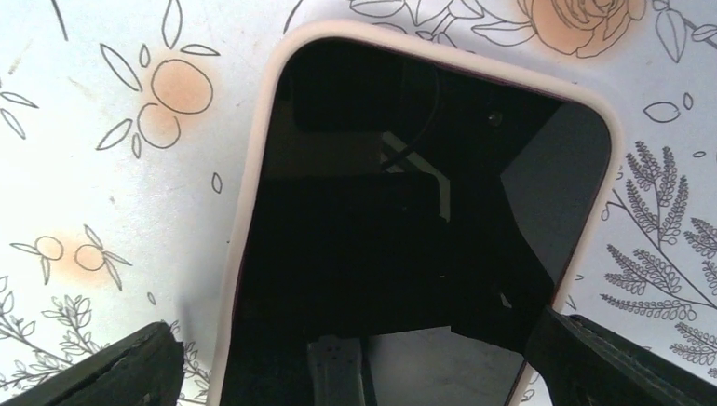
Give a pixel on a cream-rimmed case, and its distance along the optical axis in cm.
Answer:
[244,252], 9.6 cm

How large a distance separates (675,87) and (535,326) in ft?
0.216

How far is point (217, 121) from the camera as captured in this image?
0.087 m

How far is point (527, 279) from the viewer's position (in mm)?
101

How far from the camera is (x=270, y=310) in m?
0.100

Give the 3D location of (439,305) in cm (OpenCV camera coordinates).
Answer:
(2.1, 2.6, 10.1)

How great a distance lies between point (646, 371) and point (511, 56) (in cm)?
6.5

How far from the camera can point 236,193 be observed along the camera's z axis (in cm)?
9.2

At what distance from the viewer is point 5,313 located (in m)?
0.097

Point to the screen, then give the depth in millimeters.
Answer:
(412, 234), 96 millimeters

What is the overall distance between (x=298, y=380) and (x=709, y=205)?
11.5 centimetres

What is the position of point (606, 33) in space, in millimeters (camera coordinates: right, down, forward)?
(55, -37, 86)

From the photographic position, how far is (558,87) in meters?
0.089

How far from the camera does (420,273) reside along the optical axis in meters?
0.099

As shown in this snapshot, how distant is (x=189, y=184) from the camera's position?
3.57 inches

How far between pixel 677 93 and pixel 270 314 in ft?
0.361
